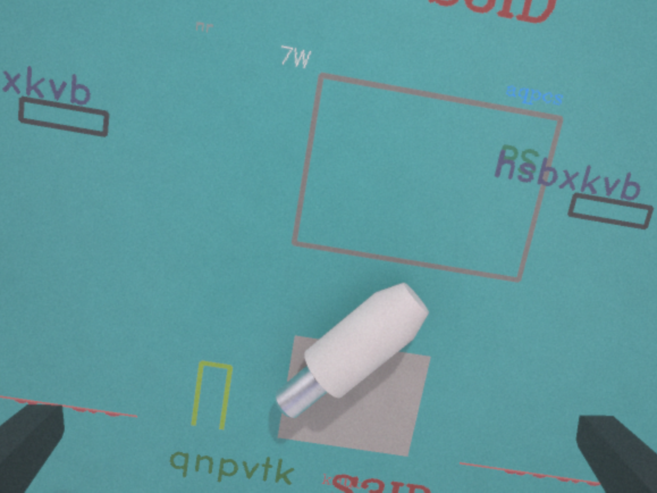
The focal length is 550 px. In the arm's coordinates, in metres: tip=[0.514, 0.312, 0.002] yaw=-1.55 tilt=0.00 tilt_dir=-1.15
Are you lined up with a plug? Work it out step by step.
Plug: pixel (354, 348)
Going straight down, the gripper lands at: (323, 378)
Gap right in the picture ≈ 0.007 m
Gap up in the picture ≈ 0.008 m
Picture right, in the arm's axes = (cos(yaw), sin(yaw)) = (cos(-1.55), sin(-1.55)) = (0.021, -1.000)
Picture up, in the arm's axes = (-sin(yaw), cos(yaw)) = (1.000, 0.021)
Move = gap right * picture right + gap up * picture up = 0.007 * (0.021, -1.000) + 0.008 * (1.000, 0.021) = (0.008, -0.007) m
Goal = tip + move = (0.514, 0.312) + (0.008, -0.007) = (0.522, 0.305) m
Length of the move = sqrt(0.008^2 + (-0.007)^2) = 0.011 m
Lined up (within 0.02 m)? 0.011 < 0.02, so yes
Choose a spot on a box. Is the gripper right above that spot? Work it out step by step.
Box: pixel (328, 182)
Going straight down, the gripper lands at: (323, 378)
Gap right in the picture ≈ 0.000 m
Gap up in the picture ≈ 0.045 m
Picture right, in the arm's axes = (cos(yaw), sin(yaw)) = (cos(-1.55), sin(-1.55)) = (0.021, -1.000)
Picture up, in the arm's axes = (-sin(yaw), cos(yaw)) = (1.000, 0.021)
Move = gap right * picture right + gap up * picture up = 0.000 * (0.021, -1.000) + 0.045 * (1.000, 0.021) = (0.045, 0.001) m
Goal = tip + move = (0.514, 0.312) + (0.045, 0.001) = (0.559, 0.313) m
Length of the move = sqrt(0.045^2 + 0.001^2) = 0.045 m
Lined up (within 0.02 m)? 0.045 >= 0.02, so no
